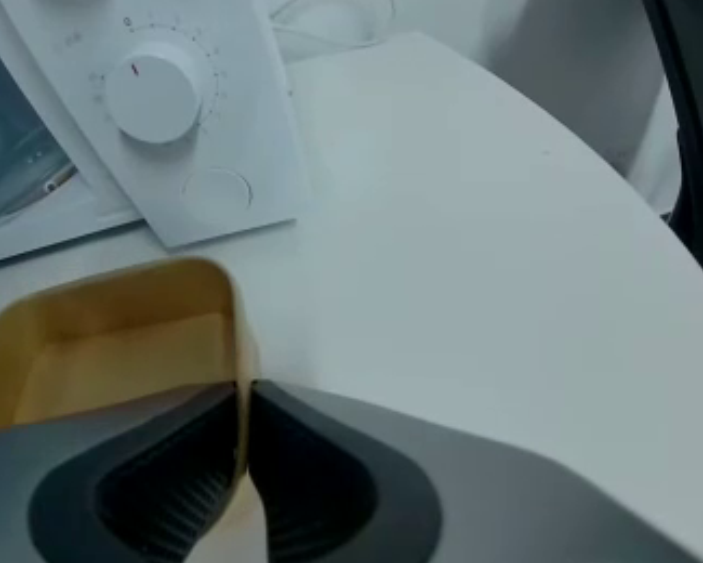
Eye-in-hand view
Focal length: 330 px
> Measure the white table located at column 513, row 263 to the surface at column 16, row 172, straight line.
around 45.8 centimetres
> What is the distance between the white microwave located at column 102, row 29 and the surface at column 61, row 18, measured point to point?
around 1.9 centimetres
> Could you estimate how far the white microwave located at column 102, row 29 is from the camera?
around 7.8 centimetres
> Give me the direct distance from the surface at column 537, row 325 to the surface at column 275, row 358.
around 12.3 centimetres
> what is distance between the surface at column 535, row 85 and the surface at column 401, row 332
around 60.4 centimetres
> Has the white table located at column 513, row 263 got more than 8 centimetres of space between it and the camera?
yes
